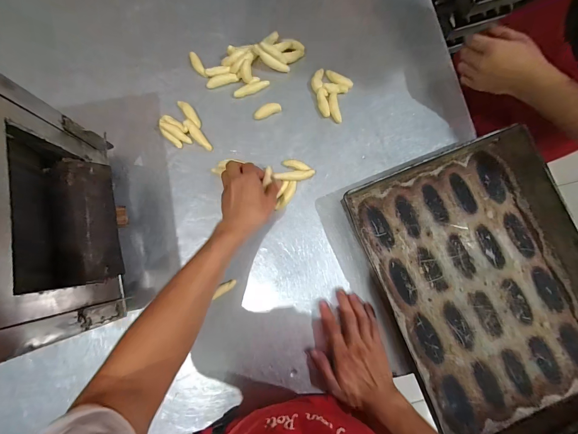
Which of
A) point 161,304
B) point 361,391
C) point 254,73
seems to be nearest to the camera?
point 161,304

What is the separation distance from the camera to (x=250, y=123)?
1.897ft

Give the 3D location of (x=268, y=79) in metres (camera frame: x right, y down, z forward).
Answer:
(-0.042, -0.285, 0.586)

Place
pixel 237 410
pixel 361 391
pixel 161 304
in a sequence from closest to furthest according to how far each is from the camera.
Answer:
pixel 161 304 → pixel 361 391 → pixel 237 410

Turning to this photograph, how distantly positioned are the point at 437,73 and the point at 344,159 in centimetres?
28.8

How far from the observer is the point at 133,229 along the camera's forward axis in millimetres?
556

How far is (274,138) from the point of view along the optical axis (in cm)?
58.0

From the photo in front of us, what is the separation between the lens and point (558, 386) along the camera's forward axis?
51.3 centimetres

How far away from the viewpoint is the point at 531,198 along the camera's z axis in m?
0.54

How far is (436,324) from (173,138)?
621 mm

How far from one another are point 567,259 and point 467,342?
24.0 cm

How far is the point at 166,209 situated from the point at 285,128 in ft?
0.95

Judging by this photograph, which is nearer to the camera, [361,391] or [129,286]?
[361,391]

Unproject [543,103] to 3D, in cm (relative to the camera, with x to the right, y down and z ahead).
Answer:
(41.1, -18.2, 45.4)

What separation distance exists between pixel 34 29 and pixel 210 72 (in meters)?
0.37

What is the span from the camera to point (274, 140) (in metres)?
0.58

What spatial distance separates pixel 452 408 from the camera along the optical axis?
0.51 meters

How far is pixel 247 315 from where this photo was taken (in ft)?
1.72

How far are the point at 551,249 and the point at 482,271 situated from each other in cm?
13.8

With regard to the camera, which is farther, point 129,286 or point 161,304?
point 129,286

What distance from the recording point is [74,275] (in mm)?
406

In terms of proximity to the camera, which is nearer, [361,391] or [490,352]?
[361,391]

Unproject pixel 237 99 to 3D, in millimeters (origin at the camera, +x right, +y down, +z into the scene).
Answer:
(-106, -242, 579)
